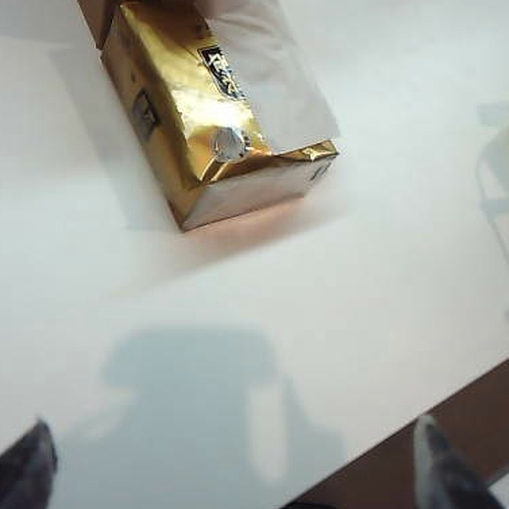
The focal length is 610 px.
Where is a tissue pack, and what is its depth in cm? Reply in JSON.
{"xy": [218, 169], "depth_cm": 34.5}
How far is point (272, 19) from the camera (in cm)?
41.2
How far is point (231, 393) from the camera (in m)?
0.348
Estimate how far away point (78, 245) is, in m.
0.353
